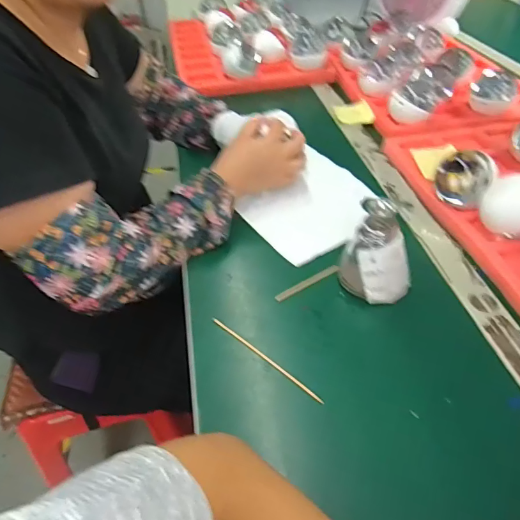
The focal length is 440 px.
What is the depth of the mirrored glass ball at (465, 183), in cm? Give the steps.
Edge pixels: (434, 175), (497, 175)
True size ≈ 8.3 cm
Size in pixels = 497 - 434 = 63 px
Distance = focal length · true size / size in pixels = 440 · 8.3 / 63 = 58.0 cm
